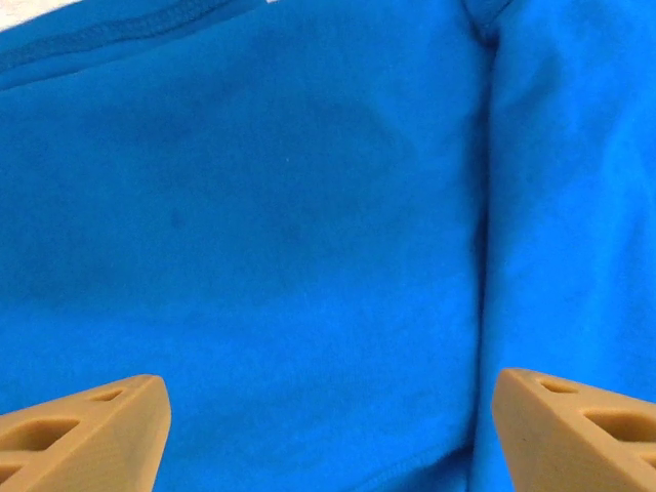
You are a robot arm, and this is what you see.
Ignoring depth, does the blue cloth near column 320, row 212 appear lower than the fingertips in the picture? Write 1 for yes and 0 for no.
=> 0
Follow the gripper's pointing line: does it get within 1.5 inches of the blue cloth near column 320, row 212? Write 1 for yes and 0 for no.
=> 1
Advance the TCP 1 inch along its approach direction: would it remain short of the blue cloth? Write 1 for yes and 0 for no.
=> 1
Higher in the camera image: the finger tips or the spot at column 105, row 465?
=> the finger tips
